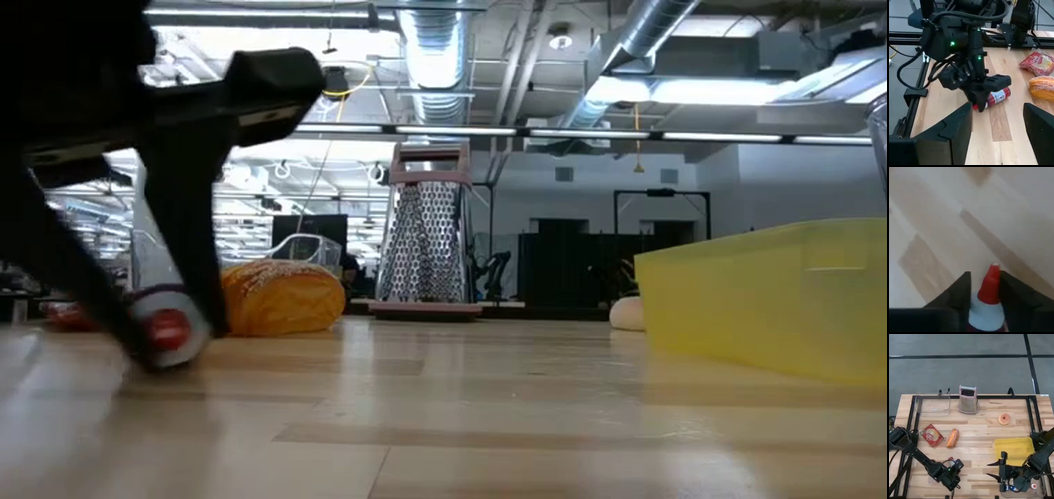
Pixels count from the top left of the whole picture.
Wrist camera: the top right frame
(1) How much more forward travel do the fingers need to be level with the small sauce bottle at pixel (997, 97)? Round it.
Solution: 26 cm
